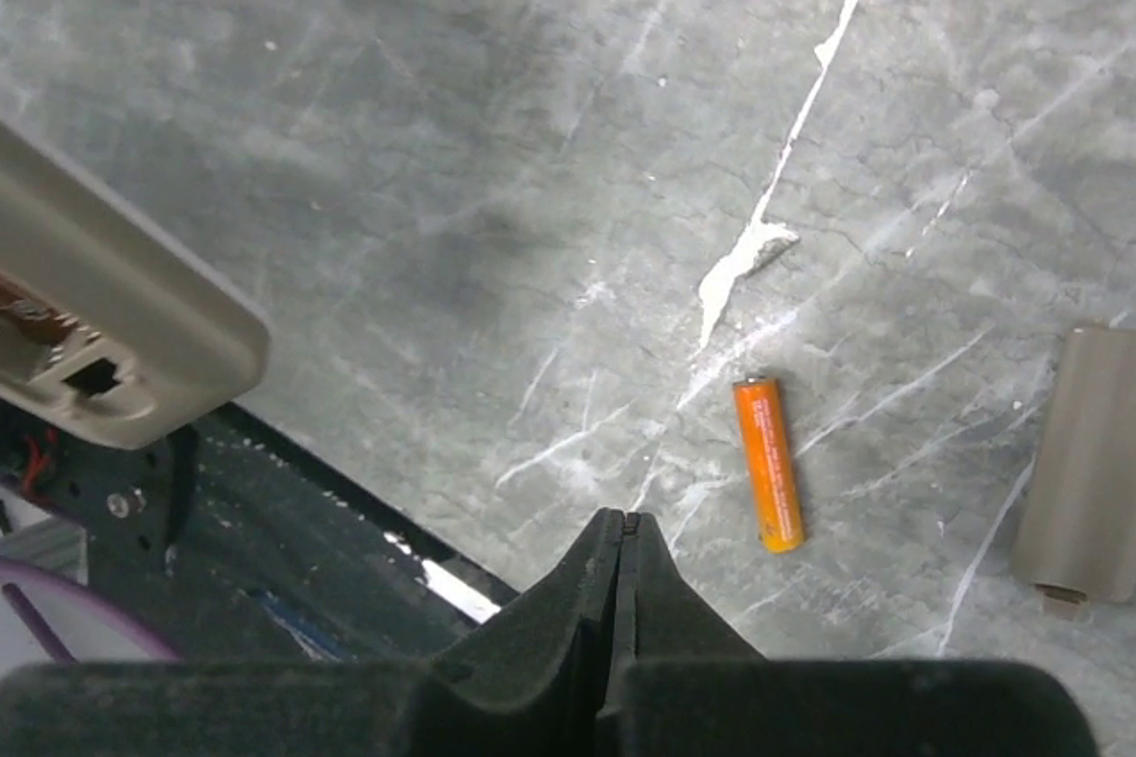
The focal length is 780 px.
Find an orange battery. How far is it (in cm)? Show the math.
Pixel: (758, 393)
Edge pixels: (753, 377), (786, 551)
Size in the image = sqrt((786 - 753)**2 + (551 - 377)**2) = 177 px
Actual size ~ 4.4 cm
Depth = focal length * actual size / size in the image = 780 * 4.4 / 177 = 19.4 cm
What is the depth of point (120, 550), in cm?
30.8
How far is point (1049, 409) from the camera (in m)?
0.162
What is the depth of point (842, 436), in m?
0.185
